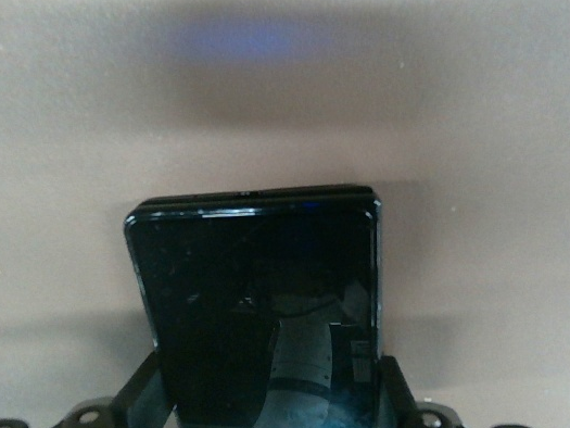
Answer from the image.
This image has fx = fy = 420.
[request] How big is the depth gap between pixel (419, 389) and pixel (350, 176)? Round it.
[reply] 3 cm
[request] How big is the depth gap between pixel (129, 326) and pixel (283, 210)? Round it.
[reply] 3 cm
[request] Distance of the phone at (253, 280) relative to pixel (129, 326)? Round it.
[reply] 5 cm
[request] Say how far pixel (463, 90) is from pixel (350, 176). Round it.
[reply] 4 cm
[request] What depth does the camera see the phone at (253, 280) at? Round it.
[reply] 12 cm
[request] Pixel (115, 209) is how far from the camera? Round it.
[reply] 12 cm
[request] Let me know the depth of pixel (448, 176). Round it.
[reply] 12 cm
